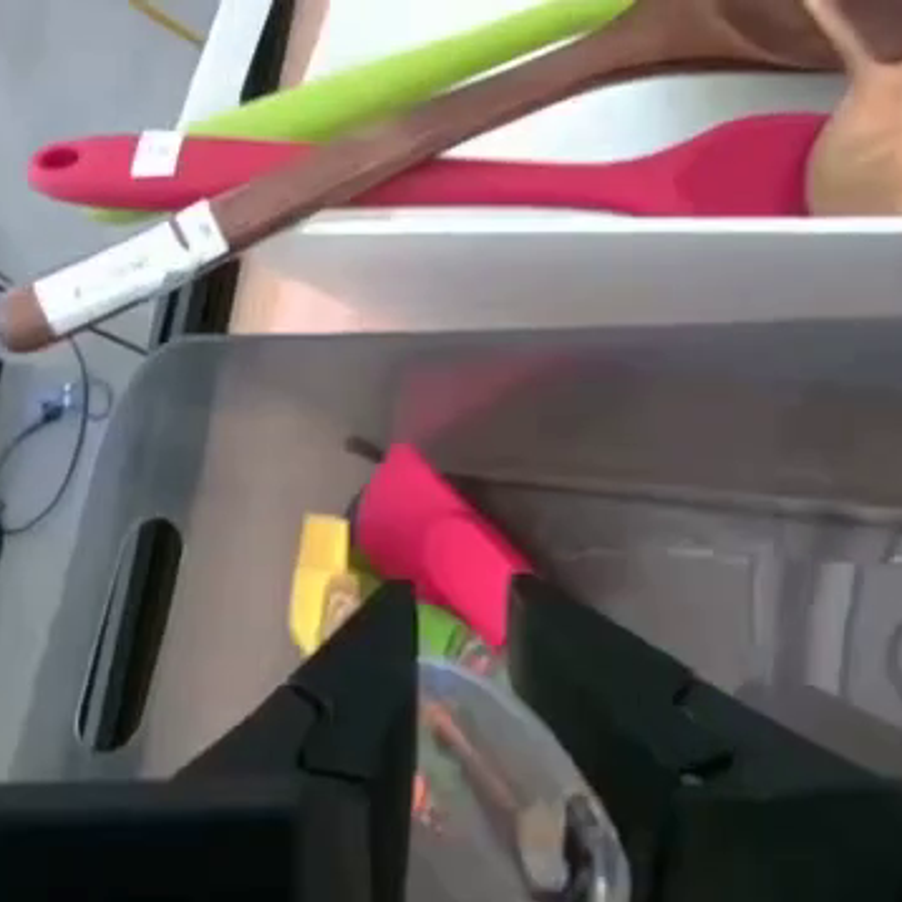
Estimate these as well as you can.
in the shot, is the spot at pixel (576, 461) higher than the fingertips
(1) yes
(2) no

1

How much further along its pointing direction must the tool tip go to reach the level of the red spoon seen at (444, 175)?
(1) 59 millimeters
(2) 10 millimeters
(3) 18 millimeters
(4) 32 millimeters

1

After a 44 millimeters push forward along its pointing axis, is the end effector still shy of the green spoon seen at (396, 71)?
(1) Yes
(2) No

1

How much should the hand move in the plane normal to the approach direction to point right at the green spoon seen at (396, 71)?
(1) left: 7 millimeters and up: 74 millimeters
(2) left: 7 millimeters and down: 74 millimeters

1

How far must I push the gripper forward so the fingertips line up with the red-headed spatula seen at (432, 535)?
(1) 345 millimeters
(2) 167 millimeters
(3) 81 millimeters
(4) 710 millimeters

3

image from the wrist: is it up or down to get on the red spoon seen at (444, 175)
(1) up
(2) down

1

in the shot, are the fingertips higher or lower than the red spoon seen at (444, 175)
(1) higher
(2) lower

2

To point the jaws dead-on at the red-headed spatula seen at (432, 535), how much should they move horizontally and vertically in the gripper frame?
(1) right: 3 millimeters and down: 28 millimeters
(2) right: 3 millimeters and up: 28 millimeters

1

